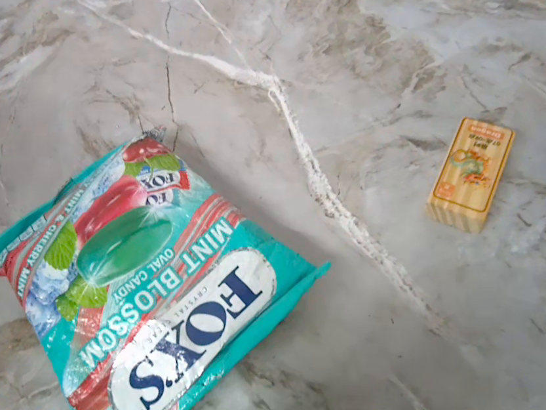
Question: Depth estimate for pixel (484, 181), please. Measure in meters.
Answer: 0.245

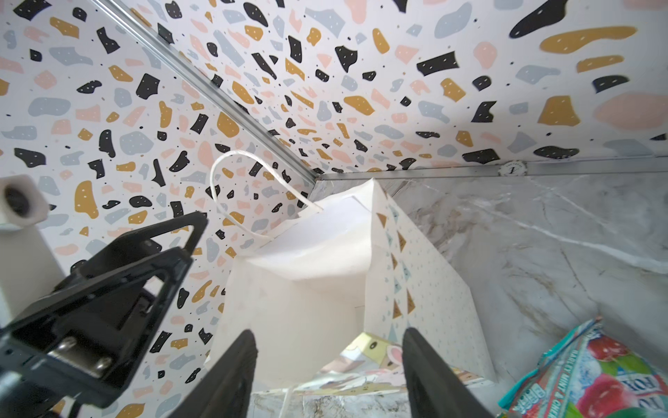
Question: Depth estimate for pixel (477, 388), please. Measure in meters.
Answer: 0.289

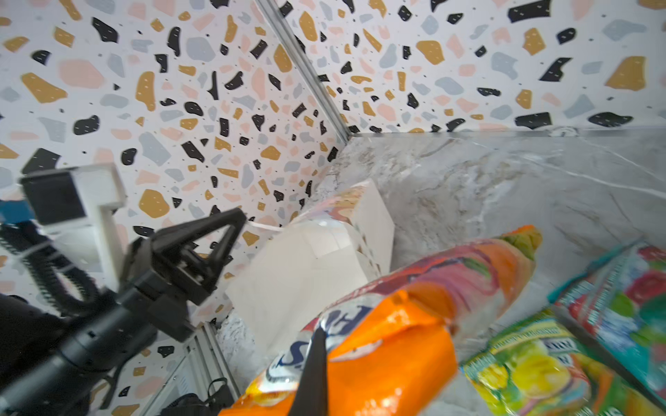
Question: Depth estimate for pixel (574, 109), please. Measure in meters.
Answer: 0.413

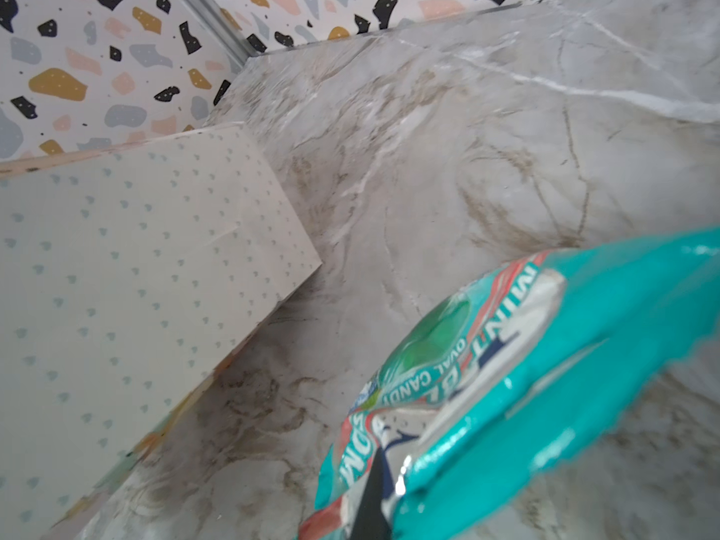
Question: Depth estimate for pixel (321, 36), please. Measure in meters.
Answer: 0.534

